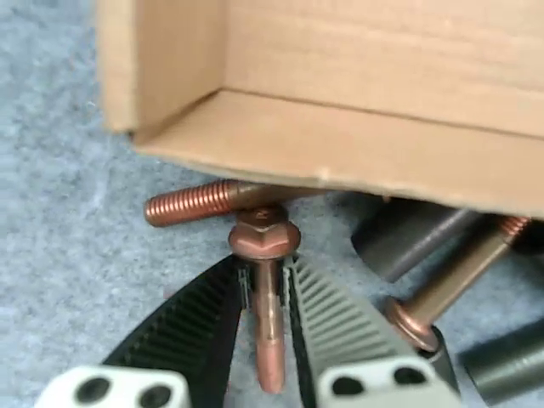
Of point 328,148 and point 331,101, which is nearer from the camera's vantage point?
point 328,148

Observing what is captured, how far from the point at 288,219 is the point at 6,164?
8.6cm

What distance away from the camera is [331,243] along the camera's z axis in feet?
0.40

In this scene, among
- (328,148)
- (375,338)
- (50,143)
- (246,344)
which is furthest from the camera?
(246,344)

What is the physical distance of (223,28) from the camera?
0.291 ft

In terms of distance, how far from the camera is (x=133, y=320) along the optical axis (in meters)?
0.14

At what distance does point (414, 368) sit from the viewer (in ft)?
0.25

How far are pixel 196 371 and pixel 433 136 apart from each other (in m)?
0.07

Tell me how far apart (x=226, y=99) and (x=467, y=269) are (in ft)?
0.27

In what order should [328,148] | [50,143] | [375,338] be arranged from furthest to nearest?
[50,143]
[375,338]
[328,148]

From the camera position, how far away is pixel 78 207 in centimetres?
11.9

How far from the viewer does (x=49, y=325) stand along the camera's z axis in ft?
0.46

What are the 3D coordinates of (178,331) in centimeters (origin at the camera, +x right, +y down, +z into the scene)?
(-2.3, 3.1, 9.3)

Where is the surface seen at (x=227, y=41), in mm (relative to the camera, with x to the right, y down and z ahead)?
(-11, -40, 93)

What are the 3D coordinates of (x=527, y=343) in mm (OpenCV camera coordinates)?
(82, 45, 123)

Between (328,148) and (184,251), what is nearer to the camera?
(328,148)

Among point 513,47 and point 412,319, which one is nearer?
point 513,47

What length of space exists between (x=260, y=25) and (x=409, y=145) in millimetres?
47

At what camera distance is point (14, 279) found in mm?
132

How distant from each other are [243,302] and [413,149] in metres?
0.07

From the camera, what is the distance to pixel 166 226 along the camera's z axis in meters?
0.11

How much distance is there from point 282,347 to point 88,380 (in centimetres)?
6.9

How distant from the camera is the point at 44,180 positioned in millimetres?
116
